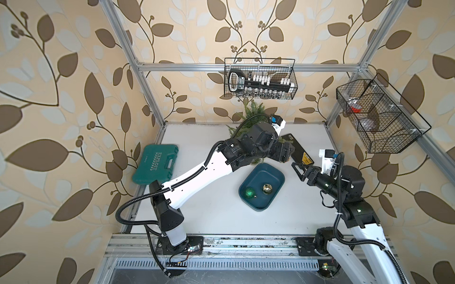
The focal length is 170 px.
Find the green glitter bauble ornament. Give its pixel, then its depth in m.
(249, 193), 0.861 m
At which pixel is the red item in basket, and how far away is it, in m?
(354, 110), 0.834 m
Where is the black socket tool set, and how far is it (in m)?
(239, 81), 0.859 m
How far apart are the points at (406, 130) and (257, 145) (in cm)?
62.2
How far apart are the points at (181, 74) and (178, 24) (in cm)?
25.1
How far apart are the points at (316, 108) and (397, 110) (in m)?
0.497
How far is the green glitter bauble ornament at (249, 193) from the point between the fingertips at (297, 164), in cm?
28.7
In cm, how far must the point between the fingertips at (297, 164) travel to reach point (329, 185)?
14.7
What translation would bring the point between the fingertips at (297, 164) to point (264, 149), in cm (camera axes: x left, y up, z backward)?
15.9, 6.9, 16.4
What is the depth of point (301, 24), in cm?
80.0
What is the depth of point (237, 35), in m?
0.836
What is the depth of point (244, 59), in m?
0.926
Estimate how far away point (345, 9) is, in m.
0.754
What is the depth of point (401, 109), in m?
0.706
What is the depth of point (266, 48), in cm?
87.6
